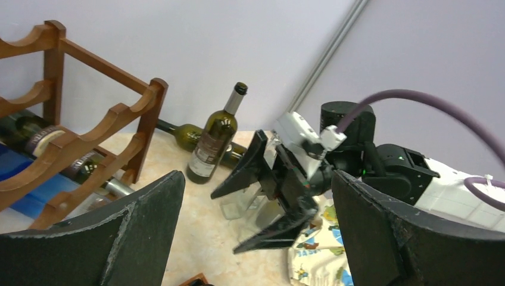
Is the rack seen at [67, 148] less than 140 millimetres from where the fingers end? No.
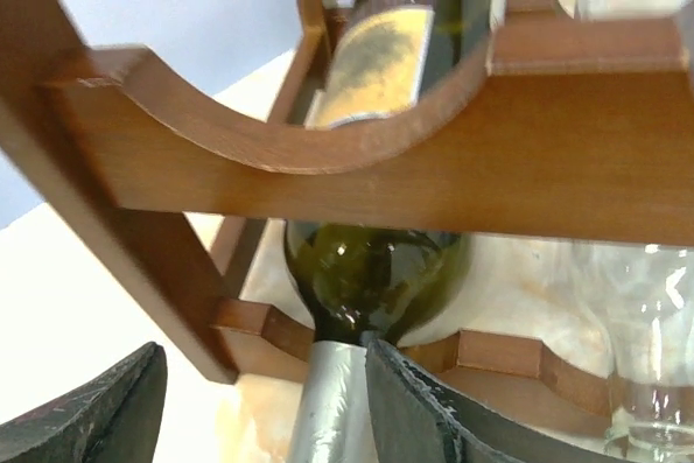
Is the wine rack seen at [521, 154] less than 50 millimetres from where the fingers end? No.
